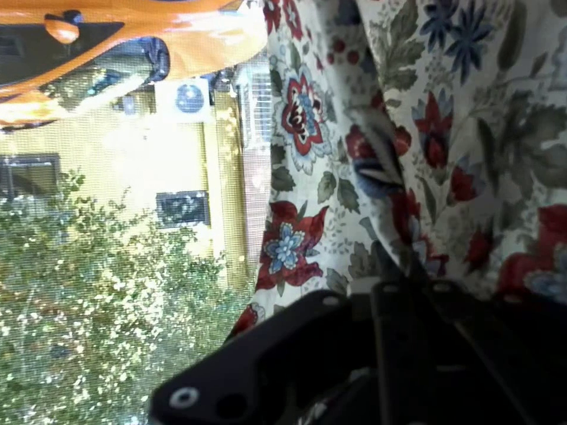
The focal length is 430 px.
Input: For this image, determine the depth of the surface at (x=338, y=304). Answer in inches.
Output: about 4.6 inches
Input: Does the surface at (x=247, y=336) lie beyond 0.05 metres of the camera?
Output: yes
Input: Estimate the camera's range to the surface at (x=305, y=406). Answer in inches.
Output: about 4.4 inches
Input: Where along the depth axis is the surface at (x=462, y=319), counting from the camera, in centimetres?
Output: about 10.2 centimetres
